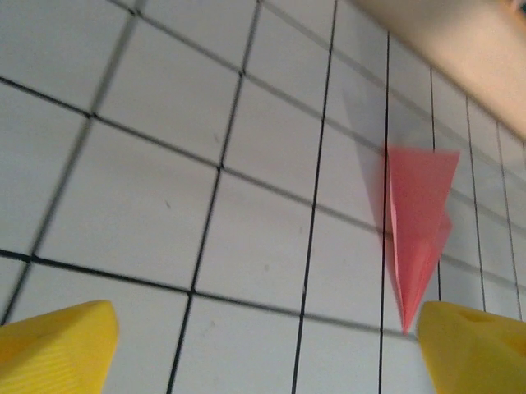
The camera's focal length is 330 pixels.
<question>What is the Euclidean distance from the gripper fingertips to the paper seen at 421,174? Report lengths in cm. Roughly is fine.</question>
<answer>About 33cm.</answer>
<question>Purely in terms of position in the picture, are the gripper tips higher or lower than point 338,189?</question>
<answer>Lower.</answer>
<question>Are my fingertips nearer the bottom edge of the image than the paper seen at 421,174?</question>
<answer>Yes.</answer>
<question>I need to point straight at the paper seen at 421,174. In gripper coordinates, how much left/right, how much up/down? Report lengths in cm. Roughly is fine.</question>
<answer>18cm to the right and 7cm down.</answer>
